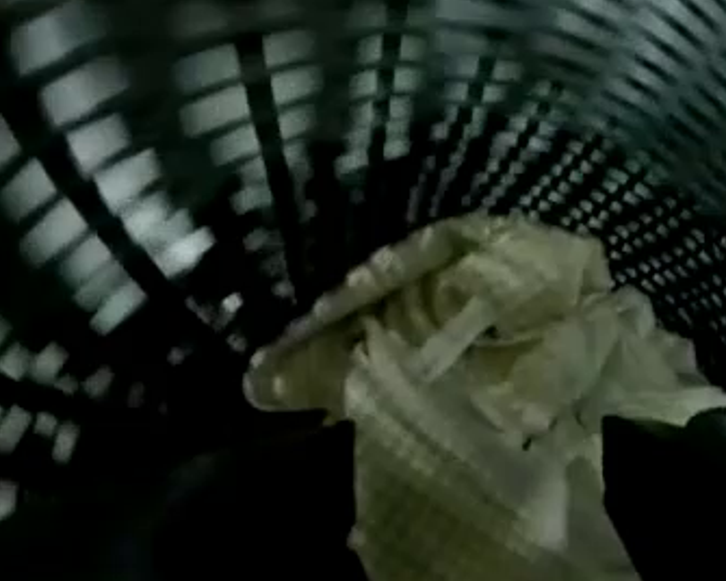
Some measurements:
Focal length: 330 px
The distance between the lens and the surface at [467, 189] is 0.15 metres.
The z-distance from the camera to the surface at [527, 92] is 0.10 metres.
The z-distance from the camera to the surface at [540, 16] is 0.07 metres.
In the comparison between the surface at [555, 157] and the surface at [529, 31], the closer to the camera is the surface at [529, 31].
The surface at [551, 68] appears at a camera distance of 0.09 metres.
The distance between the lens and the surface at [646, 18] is 0.06 metres.
